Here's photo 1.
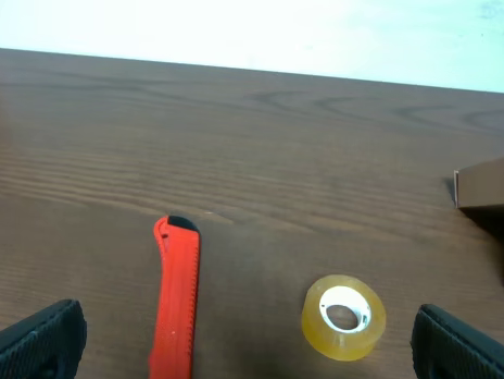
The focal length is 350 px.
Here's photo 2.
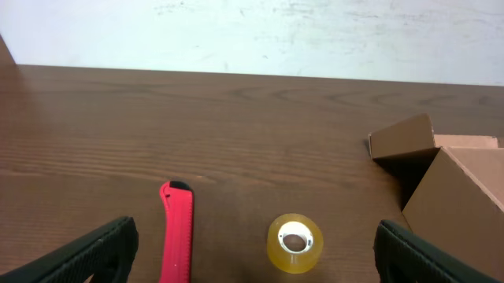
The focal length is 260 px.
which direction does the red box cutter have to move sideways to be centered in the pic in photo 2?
right
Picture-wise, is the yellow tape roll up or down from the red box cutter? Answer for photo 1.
down
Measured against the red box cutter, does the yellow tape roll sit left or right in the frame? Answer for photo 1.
right
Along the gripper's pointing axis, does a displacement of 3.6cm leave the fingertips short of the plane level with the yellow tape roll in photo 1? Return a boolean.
True
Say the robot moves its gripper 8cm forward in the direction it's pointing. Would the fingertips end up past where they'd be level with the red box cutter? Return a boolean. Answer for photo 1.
False
